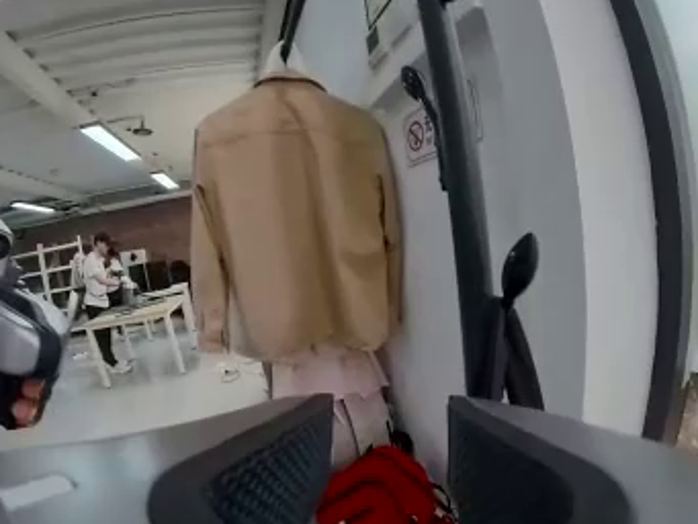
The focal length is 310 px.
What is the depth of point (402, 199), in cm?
79.2
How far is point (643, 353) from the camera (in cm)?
44.0
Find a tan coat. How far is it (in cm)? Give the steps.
Location: (295, 195)
Edges: (193, 220), (397, 209)
Apparent span = √((397 − 193)² + (220 − 209)²) = 204 px
Real span ≈ 51.9 cm
Depth = focal length × real span ÷ apparent span = 310 × 51.9 ÷ 204 = 78.9 cm
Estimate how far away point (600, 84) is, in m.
0.36
